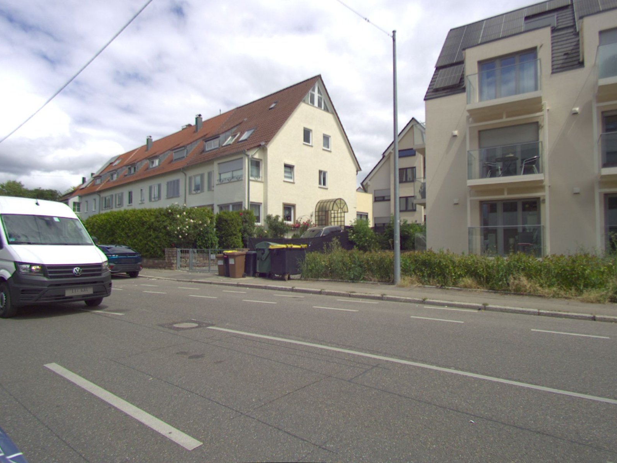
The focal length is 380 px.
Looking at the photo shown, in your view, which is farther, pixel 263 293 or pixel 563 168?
pixel 563 168

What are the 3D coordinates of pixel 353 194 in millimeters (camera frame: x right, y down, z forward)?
(3888, -3100, 33522)

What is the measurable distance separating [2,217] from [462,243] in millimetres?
15102

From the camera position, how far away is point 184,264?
1985cm

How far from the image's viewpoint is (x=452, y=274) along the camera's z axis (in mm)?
11946

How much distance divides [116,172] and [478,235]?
41.4 meters

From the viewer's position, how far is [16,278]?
7.40 m

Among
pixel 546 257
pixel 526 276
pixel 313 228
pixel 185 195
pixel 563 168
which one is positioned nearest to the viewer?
pixel 526 276

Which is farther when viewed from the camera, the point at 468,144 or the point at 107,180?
the point at 107,180

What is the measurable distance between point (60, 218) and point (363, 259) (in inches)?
360

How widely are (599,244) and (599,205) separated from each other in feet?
4.04

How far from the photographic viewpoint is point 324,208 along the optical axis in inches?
1195

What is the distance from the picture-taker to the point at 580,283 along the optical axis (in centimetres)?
1023

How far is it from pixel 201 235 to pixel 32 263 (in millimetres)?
13048

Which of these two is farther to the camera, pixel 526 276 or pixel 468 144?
pixel 468 144

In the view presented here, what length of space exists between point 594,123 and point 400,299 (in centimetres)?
901

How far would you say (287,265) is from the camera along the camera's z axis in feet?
47.1

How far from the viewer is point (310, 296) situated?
1134 cm

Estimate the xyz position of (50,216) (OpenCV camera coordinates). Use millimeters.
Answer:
(-6407, -368, 9205)

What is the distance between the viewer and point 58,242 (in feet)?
28.3

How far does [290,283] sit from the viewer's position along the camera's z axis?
13.5 meters

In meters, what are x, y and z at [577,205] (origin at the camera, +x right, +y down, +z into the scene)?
(9.32, -0.89, 13.90)

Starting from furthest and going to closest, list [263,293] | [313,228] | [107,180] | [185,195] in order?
1. [107,180]
2. [185,195]
3. [313,228]
4. [263,293]
